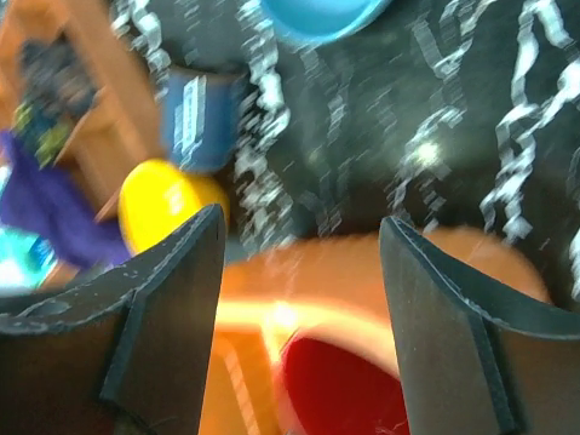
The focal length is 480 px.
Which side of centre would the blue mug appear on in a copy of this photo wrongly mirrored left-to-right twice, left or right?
left

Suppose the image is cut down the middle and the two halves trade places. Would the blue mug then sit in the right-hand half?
yes

